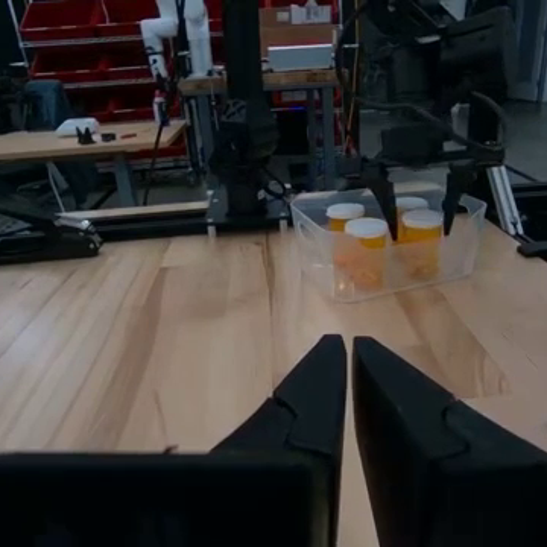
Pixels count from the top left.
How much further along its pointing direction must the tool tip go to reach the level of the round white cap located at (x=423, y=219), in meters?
It's 0.426 m.
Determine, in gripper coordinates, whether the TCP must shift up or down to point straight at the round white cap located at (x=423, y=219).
In the gripper's frame, the vertical direction toward the round white cap located at (x=423, y=219) is down.
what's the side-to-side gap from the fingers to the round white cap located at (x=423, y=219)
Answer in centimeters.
Roughly 11.0 cm right for the round white cap located at (x=423, y=219).
